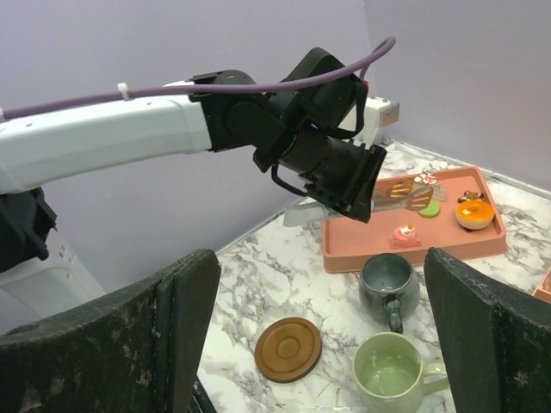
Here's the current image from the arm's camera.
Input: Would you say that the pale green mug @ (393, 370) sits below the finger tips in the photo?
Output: Yes.
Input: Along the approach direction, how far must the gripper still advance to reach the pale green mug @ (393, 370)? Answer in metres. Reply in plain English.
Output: In the pointing direction, the distance still to close between the jaws and the pale green mug @ (393, 370) is 0.078 metres.
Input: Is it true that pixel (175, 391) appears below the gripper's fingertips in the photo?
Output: Yes.
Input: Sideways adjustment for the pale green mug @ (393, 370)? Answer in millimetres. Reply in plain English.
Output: The left/right displacement of the pale green mug @ (393, 370) relative to the tool tip is 89 millimetres right.
